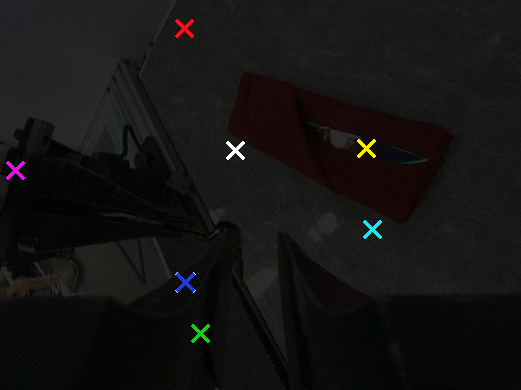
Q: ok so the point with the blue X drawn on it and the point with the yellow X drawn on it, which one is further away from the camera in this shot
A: The point with the yellow X drawn on it sits farther back.
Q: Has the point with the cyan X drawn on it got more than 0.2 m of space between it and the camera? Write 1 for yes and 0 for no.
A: 1
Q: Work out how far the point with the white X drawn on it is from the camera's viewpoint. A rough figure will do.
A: Approximately 0.45 m.
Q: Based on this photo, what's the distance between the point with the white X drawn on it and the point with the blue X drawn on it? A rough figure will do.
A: Roughly 0.37 m in a straight line.
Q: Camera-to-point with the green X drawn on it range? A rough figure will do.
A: I'd say 0.06 m.
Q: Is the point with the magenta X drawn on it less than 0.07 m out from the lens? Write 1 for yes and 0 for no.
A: 0
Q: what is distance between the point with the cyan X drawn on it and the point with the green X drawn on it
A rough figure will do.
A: Straight line: 0.29 m.
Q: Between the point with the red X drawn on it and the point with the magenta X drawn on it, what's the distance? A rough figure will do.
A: The distance is about 0.45 m.
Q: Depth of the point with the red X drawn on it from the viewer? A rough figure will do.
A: Roughly 0.53 m from the viewpoint.
